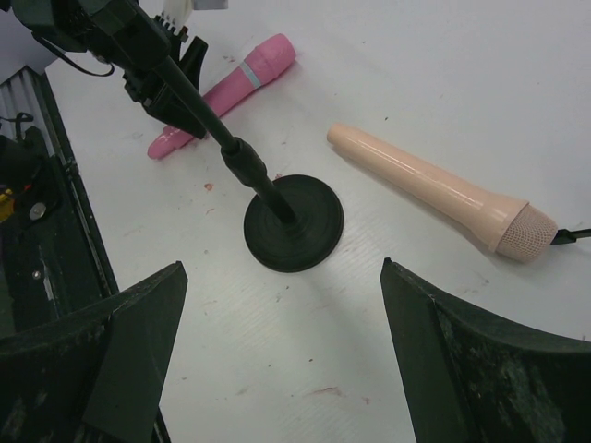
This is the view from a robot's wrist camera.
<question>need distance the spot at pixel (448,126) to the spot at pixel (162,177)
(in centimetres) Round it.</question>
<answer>Best guess: 36 cm.</answer>
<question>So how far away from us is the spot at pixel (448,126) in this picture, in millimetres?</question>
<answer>About 385 mm from the camera.</answer>
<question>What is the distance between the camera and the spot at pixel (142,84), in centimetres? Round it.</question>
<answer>I'd say 39 cm.</answer>
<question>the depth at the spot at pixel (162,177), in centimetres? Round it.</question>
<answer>The camera is 48 cm from the spot at pixel (162,177).</answer>
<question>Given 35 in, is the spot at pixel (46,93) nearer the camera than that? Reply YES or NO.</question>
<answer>YES</answer>
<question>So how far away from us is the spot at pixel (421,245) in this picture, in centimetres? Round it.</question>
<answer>Estimated at 35 cm.</answer>
